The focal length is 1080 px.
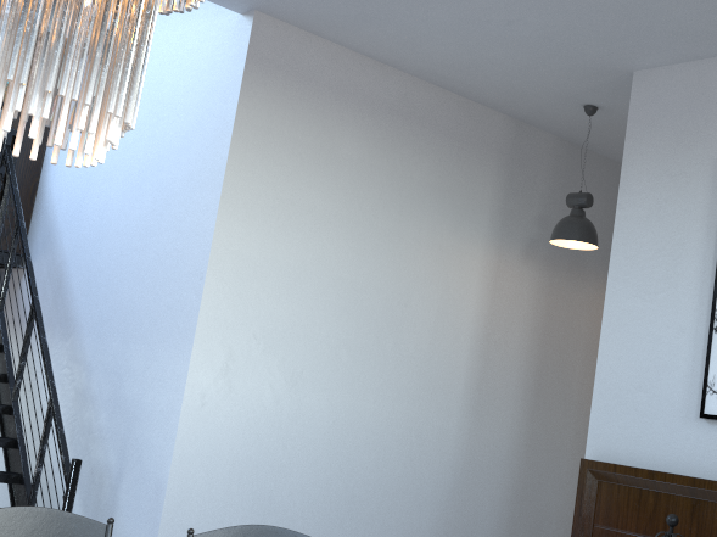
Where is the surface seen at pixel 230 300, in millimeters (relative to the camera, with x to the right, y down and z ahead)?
(-665, 165, 5736)

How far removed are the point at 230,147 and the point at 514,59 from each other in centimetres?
162

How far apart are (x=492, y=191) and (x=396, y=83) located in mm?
998

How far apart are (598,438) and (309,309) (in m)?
1.73

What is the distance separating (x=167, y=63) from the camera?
6556mm

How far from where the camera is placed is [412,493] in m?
6.47

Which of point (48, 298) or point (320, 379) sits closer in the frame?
point (320, 379)

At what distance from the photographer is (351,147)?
6207mm

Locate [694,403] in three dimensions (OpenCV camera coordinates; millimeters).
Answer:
(1593, 642, 5015)

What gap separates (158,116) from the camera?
6.50 m

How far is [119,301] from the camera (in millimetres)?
6387

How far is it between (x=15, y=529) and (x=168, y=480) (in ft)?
9.26

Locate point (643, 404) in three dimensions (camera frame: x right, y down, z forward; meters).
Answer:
(1.41, 0.68, 5.25)

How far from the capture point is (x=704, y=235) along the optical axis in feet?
16.9

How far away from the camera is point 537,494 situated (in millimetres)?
7117

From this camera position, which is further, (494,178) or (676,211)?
(494,178)

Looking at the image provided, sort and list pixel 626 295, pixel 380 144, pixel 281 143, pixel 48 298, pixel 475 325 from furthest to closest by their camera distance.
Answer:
1. pixel 48 298
2. pixel 475 325
3. pixel 380 144
4. pixel 281 143
5. pixel 626 295

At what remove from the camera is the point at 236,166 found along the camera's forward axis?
576 cm

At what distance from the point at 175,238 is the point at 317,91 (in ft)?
3.68

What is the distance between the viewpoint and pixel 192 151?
6.05m

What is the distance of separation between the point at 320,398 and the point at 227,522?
33.1 inches

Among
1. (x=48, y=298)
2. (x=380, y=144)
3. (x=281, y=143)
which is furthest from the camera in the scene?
(x=48, y=298)

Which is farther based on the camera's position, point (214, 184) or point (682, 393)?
point (214, 184)
